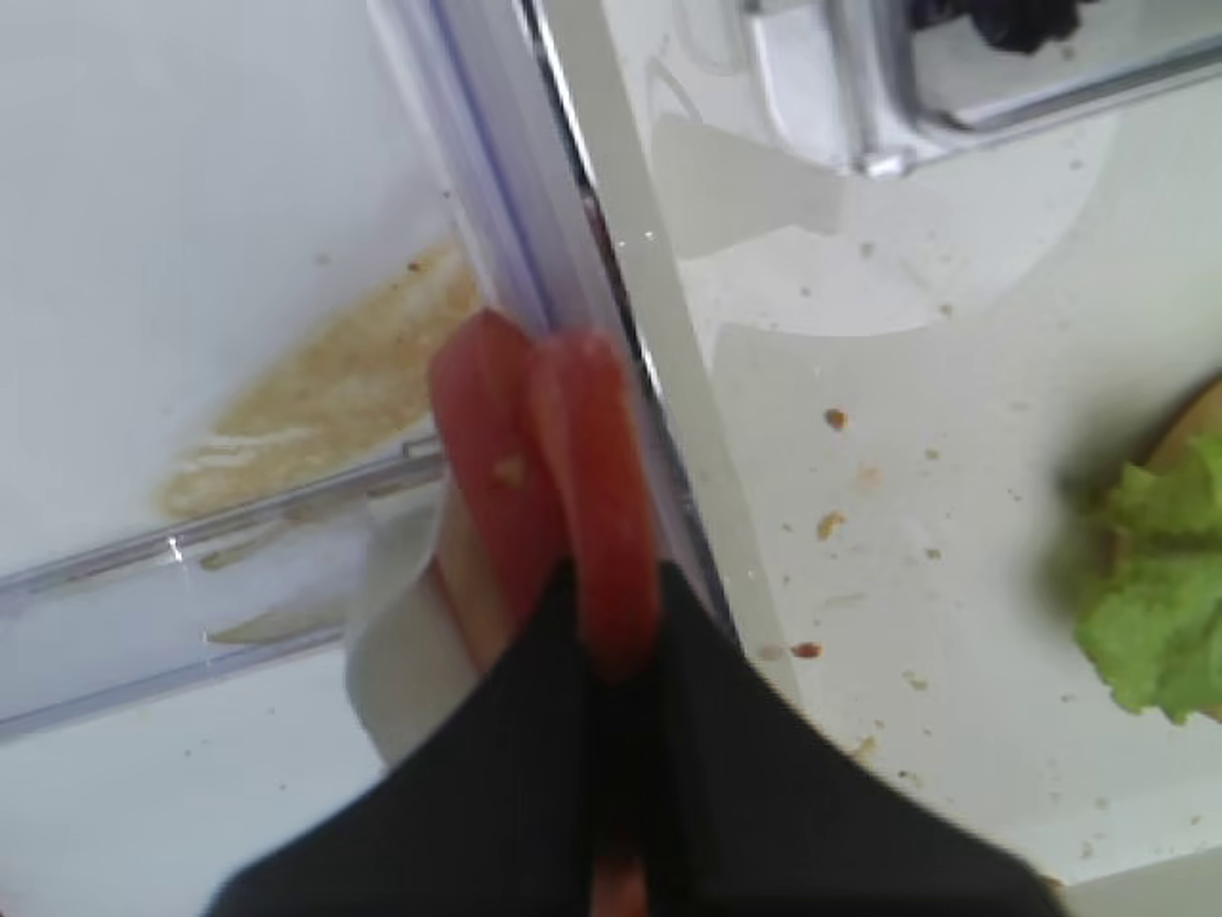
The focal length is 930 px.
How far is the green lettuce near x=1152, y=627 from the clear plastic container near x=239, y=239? I'd say 17.3 cm.
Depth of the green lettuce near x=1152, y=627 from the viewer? Approximately 17.1 cm.
